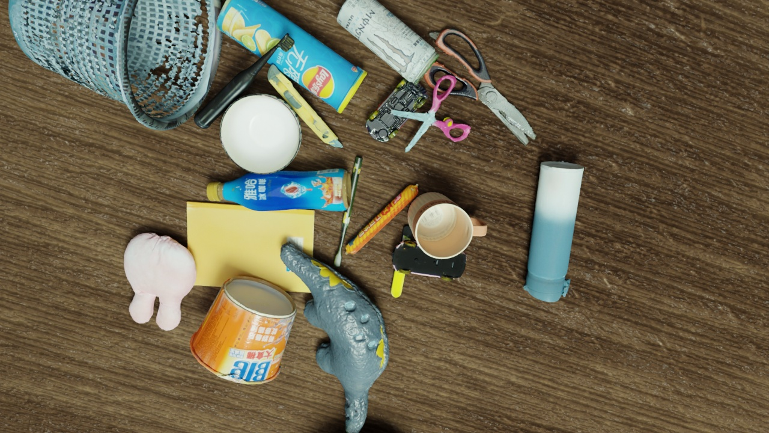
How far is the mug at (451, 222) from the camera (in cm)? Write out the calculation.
Edge pixels: (409, 206), (467, 247)
Physical size across the view ≈ 10.8 cm
Size in the image = √((467 − 409)² + (247 − 206)²) = 71 px
Focal length ≈ 550 px
Depth = focal length × physical size / size in the image = 550 × 10.8 / 71 = 83.7 cm
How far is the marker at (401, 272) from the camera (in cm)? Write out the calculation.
Edge pixels: (403, 234), (399, 296)
Physical size across the view ≈ 10.3 cm
Size in the image = √((403 − 399)² + (296 − 234)²) = 62 px
Depth = focal length × physical size / size in the image = 550 × 10.3 / 62 = 91.4 cm
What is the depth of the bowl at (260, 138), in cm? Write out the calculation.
Edge pixels: (220, 133), (301, 133)
Physical size across the view ≈ 12.1 cm
Size in the image = 301 − 220 = 81 px
Depth = focal length × physical size / size in the image = 550 × 12.1 / 81 = 82.2 cm
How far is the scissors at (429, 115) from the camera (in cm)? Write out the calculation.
Edge pixels: (405, 147), (470, 128)
Physical size across the view ≈ 10.2 cm
Size in the image = √((470 − 405)² + (147 − 128)²) = 68 px
Depth = focal length × physical size / size in the image = 550 × 10.2 / 68 = 82.5 cm
